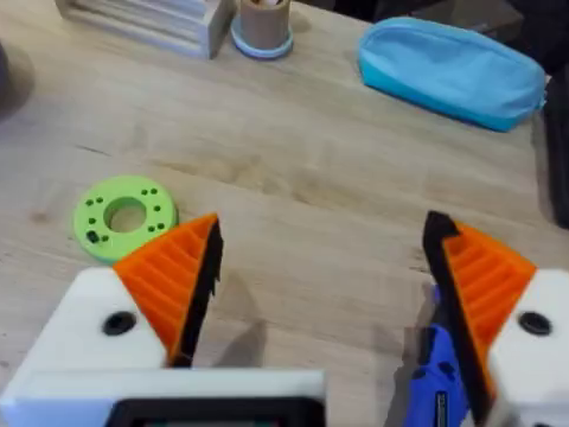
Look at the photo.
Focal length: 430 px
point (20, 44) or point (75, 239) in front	point (75, 239)
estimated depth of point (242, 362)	39.1 centimeters
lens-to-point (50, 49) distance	51.3 centimeters
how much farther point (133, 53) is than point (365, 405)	14.0 centimeters
